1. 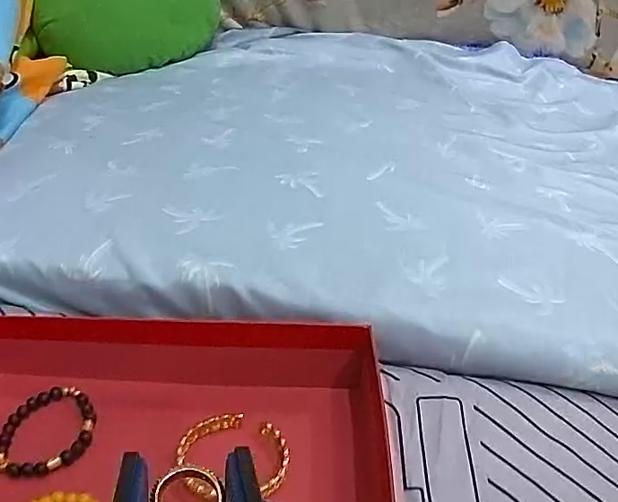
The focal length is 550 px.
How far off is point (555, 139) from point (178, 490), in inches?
approx. 24.5 inches
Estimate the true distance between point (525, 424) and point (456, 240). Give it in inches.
approx. 6.3 inches
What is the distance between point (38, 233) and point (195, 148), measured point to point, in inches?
approx. 7.8 inches
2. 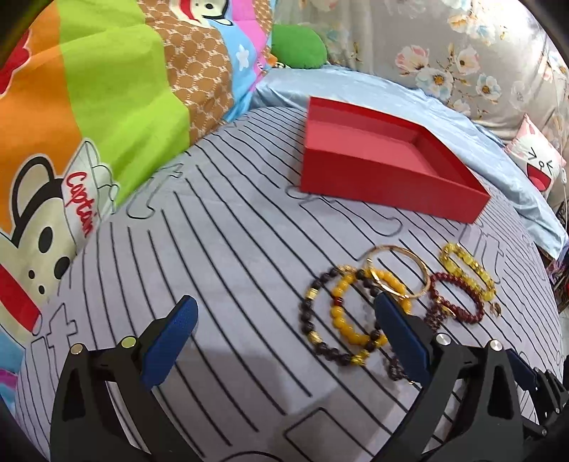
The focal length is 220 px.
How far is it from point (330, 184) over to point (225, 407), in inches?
approx. 7.9 inches
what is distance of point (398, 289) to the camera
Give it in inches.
approx. 5.8 inches
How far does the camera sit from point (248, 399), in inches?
approx. 3.7 inches
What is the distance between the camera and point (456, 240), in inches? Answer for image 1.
approx. 16.6 inches
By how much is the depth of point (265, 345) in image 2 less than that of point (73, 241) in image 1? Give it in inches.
10.8 inches
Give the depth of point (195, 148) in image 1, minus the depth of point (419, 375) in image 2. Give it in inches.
19.6 inches
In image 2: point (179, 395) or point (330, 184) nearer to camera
point (179, 395)
